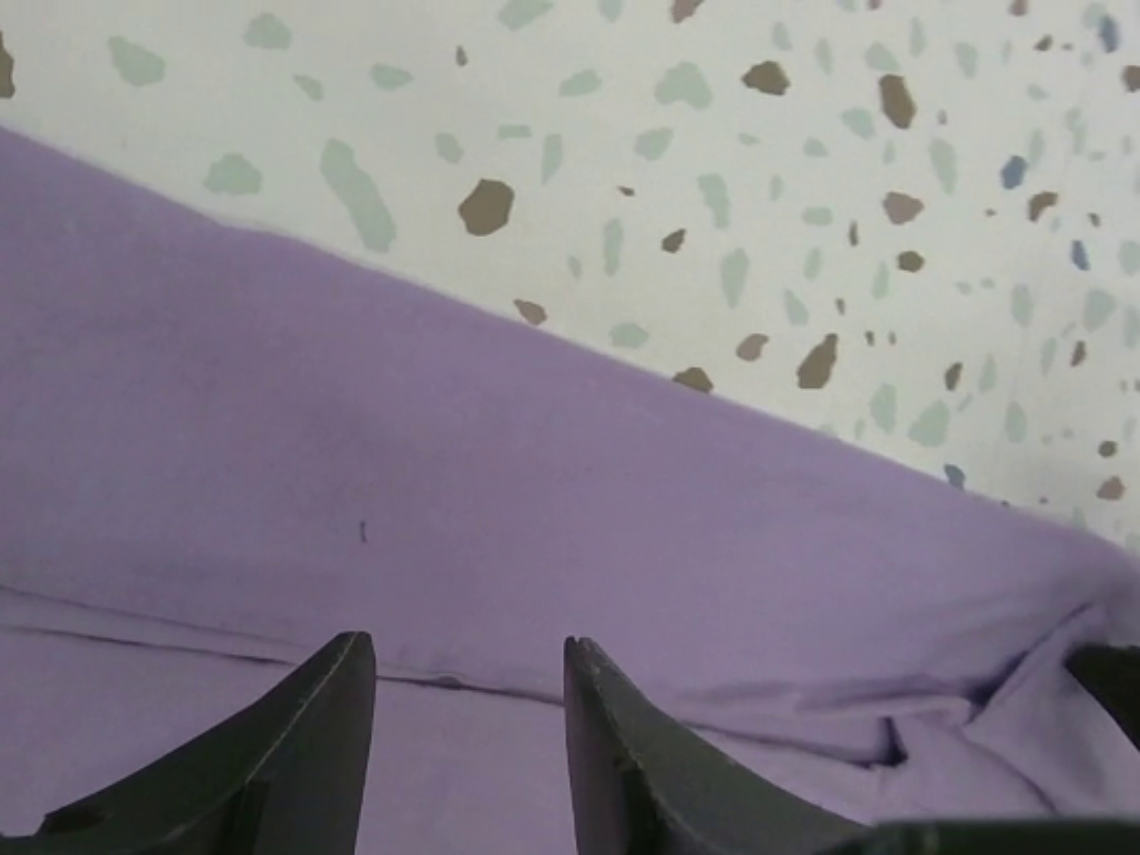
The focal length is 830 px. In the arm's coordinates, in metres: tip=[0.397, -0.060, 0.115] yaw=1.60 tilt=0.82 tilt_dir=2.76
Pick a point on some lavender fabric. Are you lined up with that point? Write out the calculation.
Lavender fabric: pixel (129, 421)
Spot straight below the gripper: (342, 563)
Error right in the picture ~ -0.056 m
Error up in the picture ~ 0.042 m
Picture right, in the arm's axes = (cos(yaw), sin(yaw)) = (cos(1.60), sin(1.60)) = (-0.029, 1.000)
Picture up, in the arm's axes = (-sin(yaw), cos(yaw)) = (-1.000, -0.029)
Move = error right * picture right + error up * picture up = -0.056 * (-0.029, 1.000) + 0.042 * (-1.000, -0.029) = (-0.040, -0.057) m
Target = tip + move = (0.397, -0.060) + (-0.040, -0.057) = (0.357, -0.117) m
Distance to move = sqrt((-0.040)**2 + (-0.057)**2) = 0.070 m
Lined up (within 0.02 m)? 0.070 >= 0.02, so no
